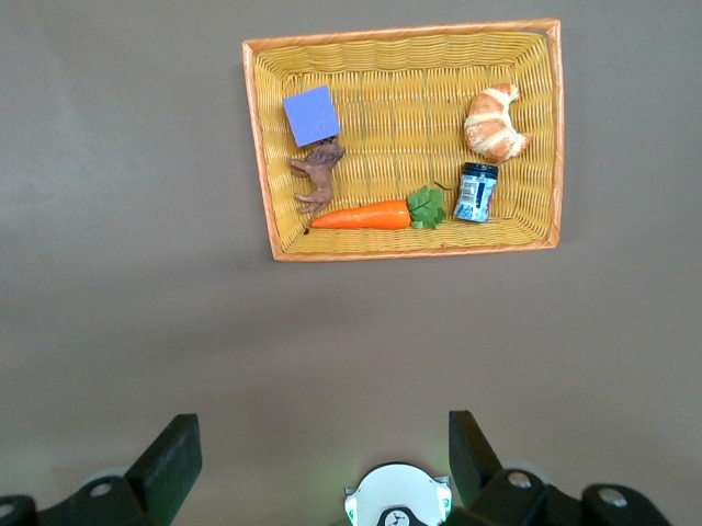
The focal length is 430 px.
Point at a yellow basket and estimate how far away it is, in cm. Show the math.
Location: (403, 84)
Edge pixels: (257, 153), (562, 132)
Apparent span = √((562 - 257)² + (153 - 132)²) = 306 px
Real span ≈ 39.2 cm
Distance from the camera = focal length · real span / apparent span = 430 · 39.2 / 306 = 55.1 cm
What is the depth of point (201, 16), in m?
0.572
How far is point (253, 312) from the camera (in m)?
0.664
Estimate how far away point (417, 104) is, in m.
0.591
